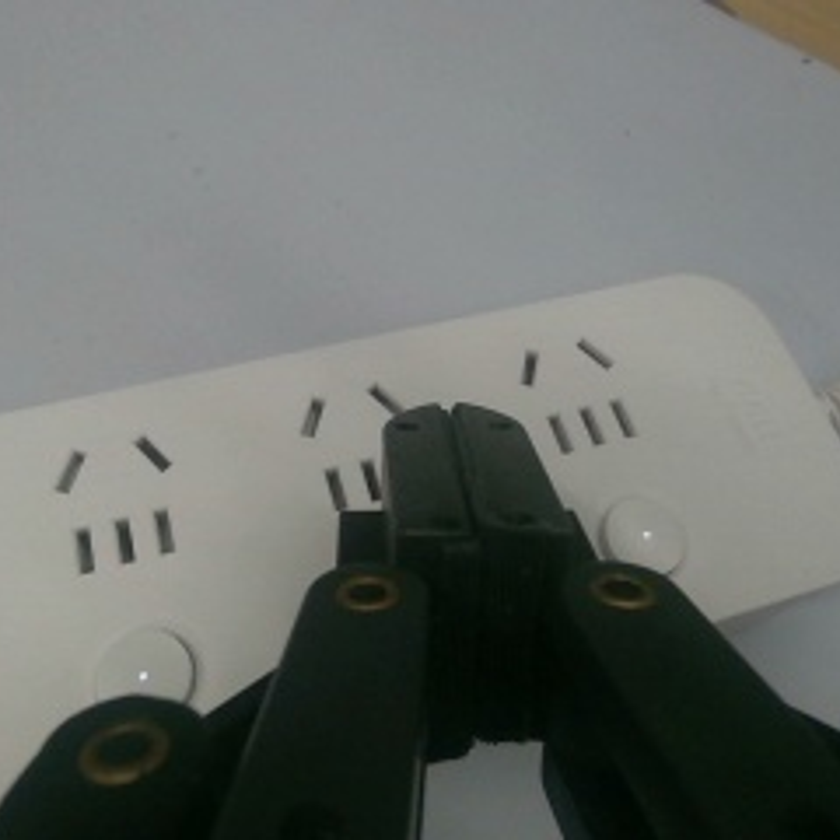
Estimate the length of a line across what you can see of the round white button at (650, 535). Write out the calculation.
True size ~ 1.4 cm
Edge pixels: (602, 522), (684, 544)
Apparent size = sqrt((684 - 602)**2 + (544 - 522)**2) = 85 px
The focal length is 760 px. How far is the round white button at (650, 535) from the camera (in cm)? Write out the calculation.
Depth = focal length * true size / apparent size = 760 * 1.4 / 85 = 12.5 cm
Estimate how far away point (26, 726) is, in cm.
10.9
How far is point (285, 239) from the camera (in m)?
0.19
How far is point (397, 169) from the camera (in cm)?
19.9
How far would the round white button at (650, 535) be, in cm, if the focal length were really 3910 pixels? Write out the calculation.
Depth = focal length * true size / apparent size = 3910 * 1.4 / 85 = 64.4 cm
